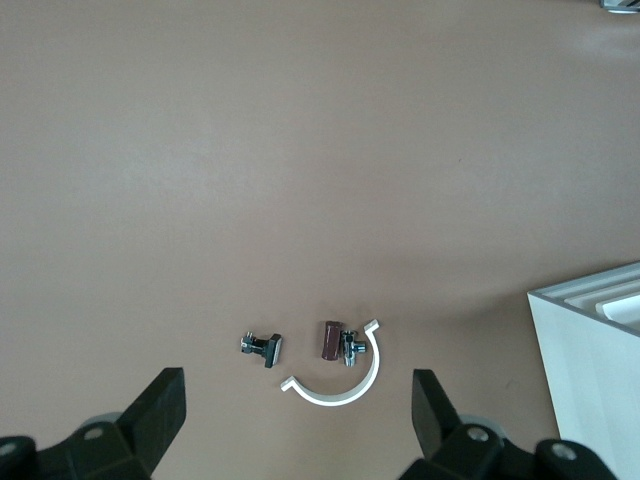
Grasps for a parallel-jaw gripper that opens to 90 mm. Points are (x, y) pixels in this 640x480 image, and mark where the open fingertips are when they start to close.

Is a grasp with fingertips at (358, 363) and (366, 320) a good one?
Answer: No

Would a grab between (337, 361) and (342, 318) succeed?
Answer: Yes

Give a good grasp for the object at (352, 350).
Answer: [[336, 364], [350, 324]]

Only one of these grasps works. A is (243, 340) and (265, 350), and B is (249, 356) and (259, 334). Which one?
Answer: B

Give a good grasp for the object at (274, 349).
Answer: [[236, 348], [286, 350]]

